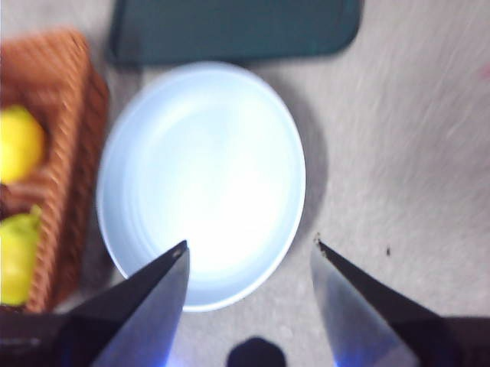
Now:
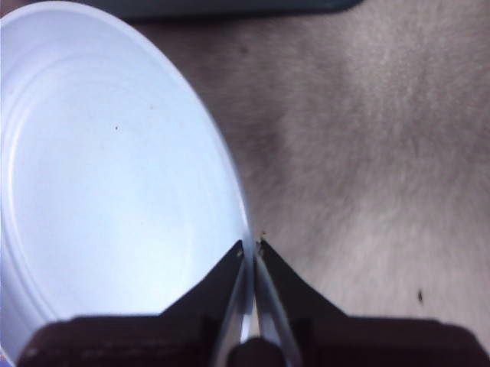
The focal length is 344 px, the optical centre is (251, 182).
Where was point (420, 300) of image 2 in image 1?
[388, 255]
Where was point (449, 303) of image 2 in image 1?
[409, 255]
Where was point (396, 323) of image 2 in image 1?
on the gripper
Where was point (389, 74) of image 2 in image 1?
[362, 95]
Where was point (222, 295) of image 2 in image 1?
on the gripper
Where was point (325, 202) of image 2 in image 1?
[319, 185]
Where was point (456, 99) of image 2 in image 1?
[407, 110]
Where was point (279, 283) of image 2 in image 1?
on the gripper
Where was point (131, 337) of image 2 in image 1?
on the gripper
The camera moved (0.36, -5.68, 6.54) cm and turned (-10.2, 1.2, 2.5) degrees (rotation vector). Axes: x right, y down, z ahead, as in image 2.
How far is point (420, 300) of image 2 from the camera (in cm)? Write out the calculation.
In image 1: (388, 255)
Lens distortion: small
Without the rotation = (388, 255) rotated by (10.2, -1.2, -2.5) degrees = (379, 187)
Shift in y = 187 − 300 = -113 px
Pixels from centre = 187 − 182 = 5 px
Depth = (focal length × move down − pixels from centre × move ahead) ÷ shift = (344 × (-5.68) − 5 × 6.54) ÷ (-113) = (-1953.92 − 32.7) ÷ (-113) = -1986.62 ÷ (-113) = 17.6 cm
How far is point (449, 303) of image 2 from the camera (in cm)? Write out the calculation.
In image 1: (409, 255)
Lens distortion: small
Without the rotation = (409, 255) rotated by (10.2, -1.2, -2.5) degrees = (399, 186)
Shift in y = 186 − 303 = -117 px
Pixels from centre = 186 − 182 = 4 px
Depth = (focal length × move down − pixels from centre × move ahead) ÷ shift = (344 × (-5.68) − 4 × 6.54) ÷ (-117) = (-1953.92 − 26.16) ÷ (-117) = -1980.08 ÷ (-117) = 16.9 cm
